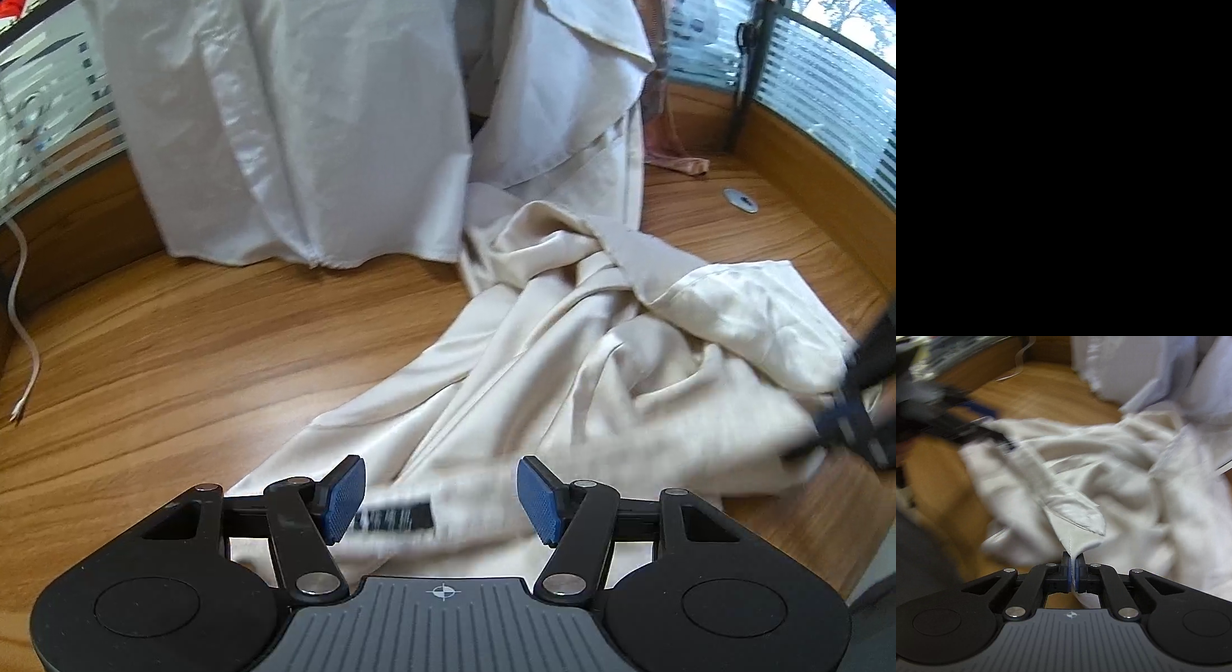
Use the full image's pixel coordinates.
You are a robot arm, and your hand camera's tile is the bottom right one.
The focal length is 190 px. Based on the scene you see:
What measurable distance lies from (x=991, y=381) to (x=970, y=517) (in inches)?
20.94

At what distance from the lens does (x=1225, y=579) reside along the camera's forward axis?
0.568ft

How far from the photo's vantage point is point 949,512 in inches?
11.82

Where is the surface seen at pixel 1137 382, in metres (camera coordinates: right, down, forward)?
(0.132, -0.227, 0.288)

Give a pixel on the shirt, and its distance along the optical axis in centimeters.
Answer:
(1116, 481), 25.4 centimeters

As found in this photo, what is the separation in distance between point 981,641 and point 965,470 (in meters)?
0.361

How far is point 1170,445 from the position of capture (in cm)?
27.1

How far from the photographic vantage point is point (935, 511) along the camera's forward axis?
309mm

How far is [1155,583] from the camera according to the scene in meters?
0.078

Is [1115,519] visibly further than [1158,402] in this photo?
No

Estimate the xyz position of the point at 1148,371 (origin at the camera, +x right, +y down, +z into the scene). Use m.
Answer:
(0.147, -0.237, 0.260)

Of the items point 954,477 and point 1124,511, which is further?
point 954,477

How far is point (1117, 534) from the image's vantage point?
222 mm

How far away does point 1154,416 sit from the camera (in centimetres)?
31.7

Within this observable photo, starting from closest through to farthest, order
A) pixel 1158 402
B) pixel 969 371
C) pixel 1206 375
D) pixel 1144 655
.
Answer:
pixel 1144 655 < pixel 1206 375 < pixel 1158 402 < pixel 969 371

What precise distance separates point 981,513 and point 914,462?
33.2 centimetres

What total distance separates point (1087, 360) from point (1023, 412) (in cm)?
19.0

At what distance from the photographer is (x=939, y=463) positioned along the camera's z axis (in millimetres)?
373
